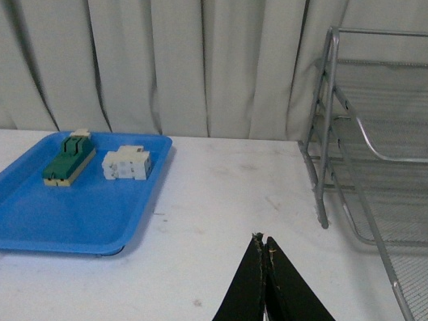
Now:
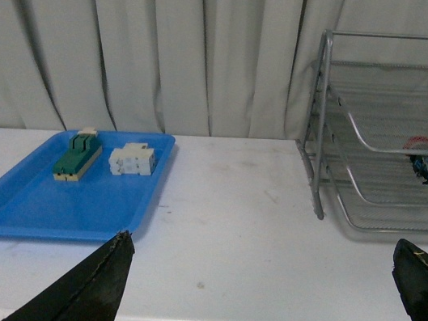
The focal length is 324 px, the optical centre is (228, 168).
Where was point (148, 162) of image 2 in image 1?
[143, 166]
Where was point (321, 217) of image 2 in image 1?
[326, 226]
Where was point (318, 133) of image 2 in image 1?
[322, 137]
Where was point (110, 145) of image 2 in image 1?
[104, 148]
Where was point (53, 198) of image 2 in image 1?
[43, 205]
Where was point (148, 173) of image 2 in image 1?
[143, 178]
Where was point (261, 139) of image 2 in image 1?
[262, 140]
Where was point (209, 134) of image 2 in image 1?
[208, 135]
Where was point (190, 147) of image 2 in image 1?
[188, 149]
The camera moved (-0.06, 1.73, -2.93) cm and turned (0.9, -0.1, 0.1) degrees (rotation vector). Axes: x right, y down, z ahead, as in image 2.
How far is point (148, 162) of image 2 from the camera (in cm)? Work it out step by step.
Match in image 1: (143, 166)
Lens distortion: small
Without the rotation = (143, 166) rotated by (-0.9, 0.1, -0.1) degrees = (144, 171)
Parallax in y = 171 − 162 = 9 px, too small to triangulate
Depth ≈ 58.5 cm
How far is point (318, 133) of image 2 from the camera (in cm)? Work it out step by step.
Match in image 1: (322, 137)
Lens distortion: small
Without the rotation = (322, 137) rotated by (-0.9, 0.1, -0.1) degrees = (322, 142)
Parallax in y = 142 − 133 = 9 px, too small to triangulate
Depth ≈ 51.8 cm
